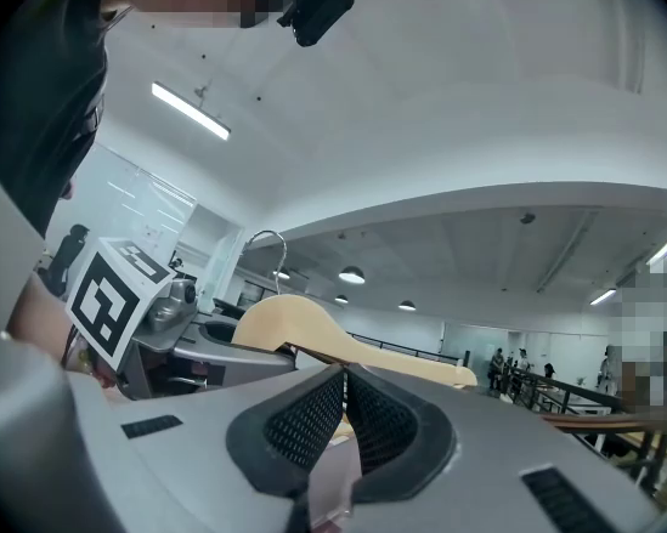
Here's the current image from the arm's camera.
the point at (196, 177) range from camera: 104.6 inches
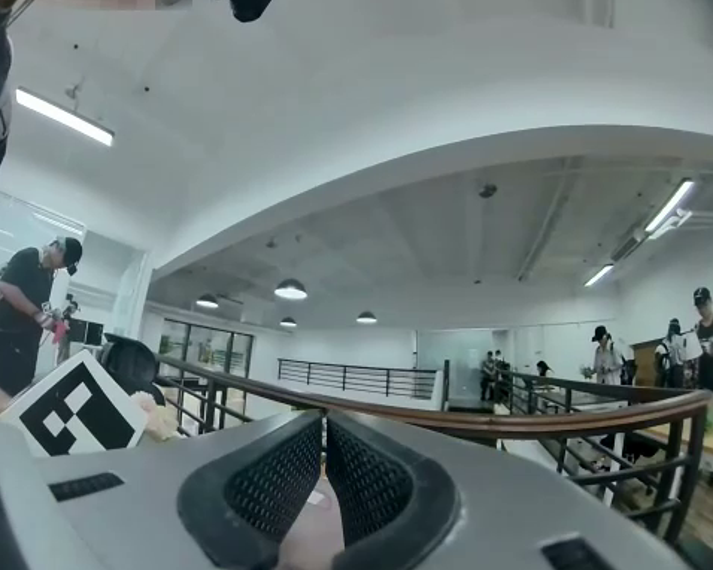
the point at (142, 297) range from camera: 90.5 inches
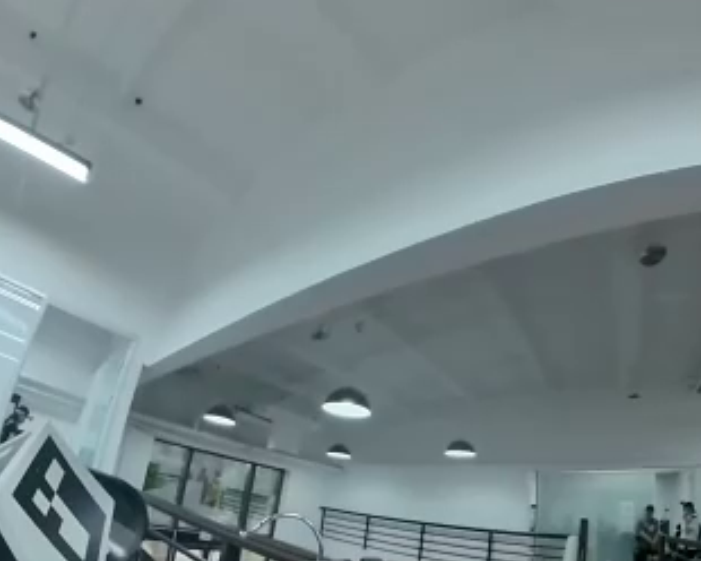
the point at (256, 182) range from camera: 130.2 inches
